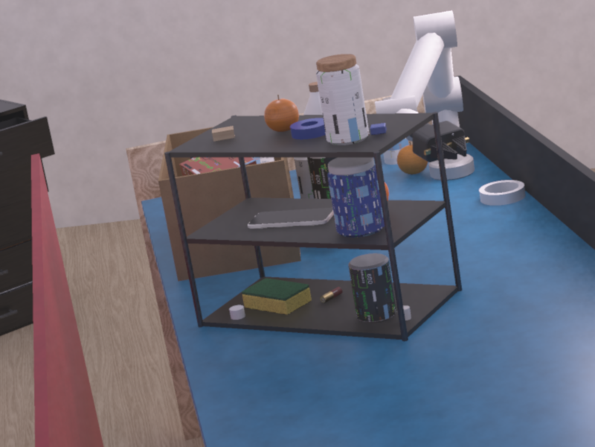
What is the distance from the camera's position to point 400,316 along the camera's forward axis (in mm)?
2743

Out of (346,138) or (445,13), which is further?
(445,13)

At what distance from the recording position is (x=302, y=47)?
5.823m

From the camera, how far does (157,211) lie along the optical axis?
3768mm

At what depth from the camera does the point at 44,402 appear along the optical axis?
91.71 inches

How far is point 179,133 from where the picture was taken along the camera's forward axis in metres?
3.548

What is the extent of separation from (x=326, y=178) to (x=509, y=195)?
39.9 cm

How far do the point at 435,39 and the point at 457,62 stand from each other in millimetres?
2365

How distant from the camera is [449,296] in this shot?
9.558 ft

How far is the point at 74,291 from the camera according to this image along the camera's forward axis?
17.845 ft

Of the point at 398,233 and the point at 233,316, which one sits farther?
the point at 233,316

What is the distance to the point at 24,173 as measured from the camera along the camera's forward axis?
5013 mm

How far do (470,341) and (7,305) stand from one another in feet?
8.904

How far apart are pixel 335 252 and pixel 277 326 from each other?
409 mm

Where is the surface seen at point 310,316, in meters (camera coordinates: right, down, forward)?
(0.024, 0.174, 2.917)

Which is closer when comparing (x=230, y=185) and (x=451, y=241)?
(x=451, y=241)

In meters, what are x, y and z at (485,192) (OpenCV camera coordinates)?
(0.409, -0.067, 3.411)
